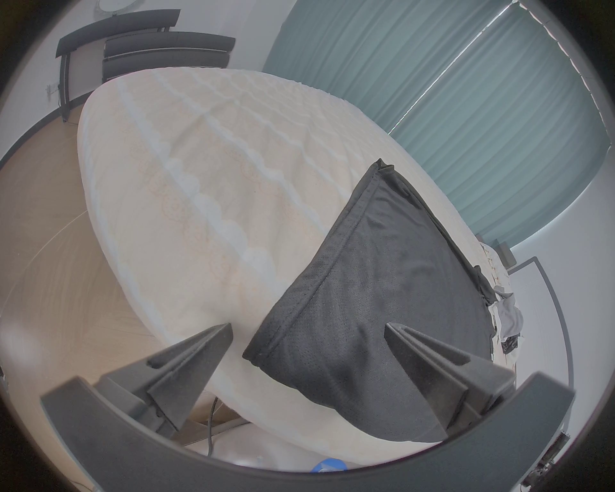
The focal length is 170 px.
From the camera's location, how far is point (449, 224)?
1.654 ft

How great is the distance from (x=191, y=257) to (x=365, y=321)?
132mm

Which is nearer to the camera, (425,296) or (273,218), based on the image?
(273,218)

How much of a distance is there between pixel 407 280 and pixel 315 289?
12.4cm

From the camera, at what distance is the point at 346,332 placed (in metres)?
0.11

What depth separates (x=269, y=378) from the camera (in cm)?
8.2

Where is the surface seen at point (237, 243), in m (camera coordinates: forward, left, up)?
(0.108, 0.047, 0.002)

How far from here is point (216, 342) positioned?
0.232 ft

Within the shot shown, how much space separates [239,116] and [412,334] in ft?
0.97

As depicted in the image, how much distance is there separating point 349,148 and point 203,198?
310 mm

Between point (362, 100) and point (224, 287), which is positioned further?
point (362, 100)

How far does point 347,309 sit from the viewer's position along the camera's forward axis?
0.12m

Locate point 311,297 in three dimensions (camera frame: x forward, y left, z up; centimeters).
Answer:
(11.1, -0.3, -3.5)

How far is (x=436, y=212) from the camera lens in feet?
1.48

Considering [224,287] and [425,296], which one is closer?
[224,287]

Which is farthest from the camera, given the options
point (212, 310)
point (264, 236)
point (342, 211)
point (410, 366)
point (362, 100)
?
point (362, 100)

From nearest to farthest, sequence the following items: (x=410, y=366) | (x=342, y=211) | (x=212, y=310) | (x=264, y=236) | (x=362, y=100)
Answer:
(x=410, y=366) → (x=212, y=310) → (x=264, y=236) → (x=342, y=211) → (x=362, y=100)

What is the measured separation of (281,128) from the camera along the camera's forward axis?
21.8 cm

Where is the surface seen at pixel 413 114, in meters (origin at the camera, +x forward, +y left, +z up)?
(0.994, -0.883, 1.091)

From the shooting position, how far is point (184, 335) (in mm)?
76

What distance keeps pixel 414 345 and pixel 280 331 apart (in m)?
0.07

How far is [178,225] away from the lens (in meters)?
0.09

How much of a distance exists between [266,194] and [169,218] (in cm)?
8.0
